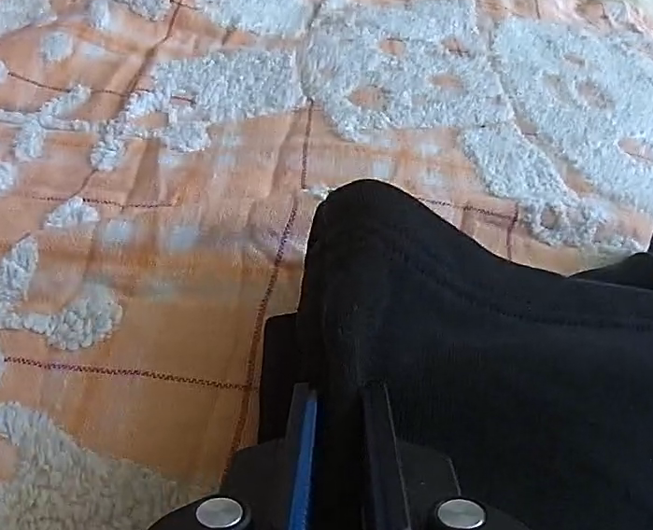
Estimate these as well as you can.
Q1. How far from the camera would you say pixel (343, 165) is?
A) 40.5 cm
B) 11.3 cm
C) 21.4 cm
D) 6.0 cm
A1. C) 21.4 cm

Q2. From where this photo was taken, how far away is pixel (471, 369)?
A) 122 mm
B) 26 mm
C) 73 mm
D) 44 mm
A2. A) 122 mm

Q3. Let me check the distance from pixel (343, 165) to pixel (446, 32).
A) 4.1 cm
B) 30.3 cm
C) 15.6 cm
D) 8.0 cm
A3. C) 15.6 cm

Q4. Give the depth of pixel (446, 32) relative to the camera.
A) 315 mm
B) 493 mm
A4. A) 315 mm

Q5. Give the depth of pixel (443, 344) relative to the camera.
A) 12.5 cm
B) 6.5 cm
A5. A) 12.5 cm

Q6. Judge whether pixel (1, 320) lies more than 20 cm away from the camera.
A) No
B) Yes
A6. A) No

